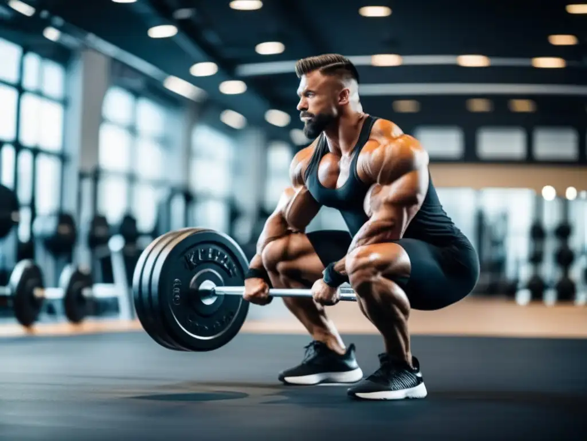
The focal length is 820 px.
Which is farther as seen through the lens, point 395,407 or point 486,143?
point 486,143

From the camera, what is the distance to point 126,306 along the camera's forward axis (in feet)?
24.4

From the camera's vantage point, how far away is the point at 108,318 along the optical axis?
25.6 feet

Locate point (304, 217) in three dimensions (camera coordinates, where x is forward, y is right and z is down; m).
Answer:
(2.71, 0.04, -0.01)

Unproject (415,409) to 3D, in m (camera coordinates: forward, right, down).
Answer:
(2.17, 0.32, 0.50)

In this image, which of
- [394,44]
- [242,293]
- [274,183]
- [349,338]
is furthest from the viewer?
[274,183]

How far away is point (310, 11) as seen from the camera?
721 centimetres

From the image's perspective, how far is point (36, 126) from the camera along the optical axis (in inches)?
320

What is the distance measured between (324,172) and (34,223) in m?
6.01

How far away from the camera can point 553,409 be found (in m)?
2.23

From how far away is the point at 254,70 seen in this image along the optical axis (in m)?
9.43

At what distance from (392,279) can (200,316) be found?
70 cm

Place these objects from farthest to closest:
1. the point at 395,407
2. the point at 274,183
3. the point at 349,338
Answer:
the point at 274,183, the point at 349,338, the point at 395,407

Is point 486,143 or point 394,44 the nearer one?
point 394,44

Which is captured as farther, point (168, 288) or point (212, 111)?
point (212, 111)

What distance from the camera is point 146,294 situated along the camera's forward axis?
2.55 metres

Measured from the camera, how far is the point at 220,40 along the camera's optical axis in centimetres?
802

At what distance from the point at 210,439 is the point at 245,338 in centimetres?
356

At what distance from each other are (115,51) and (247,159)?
6038 mm

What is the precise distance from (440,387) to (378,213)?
0.75 m

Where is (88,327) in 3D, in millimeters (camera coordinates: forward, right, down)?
(6477, -1614, 842)

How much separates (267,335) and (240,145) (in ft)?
30.9

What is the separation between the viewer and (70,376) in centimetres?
303
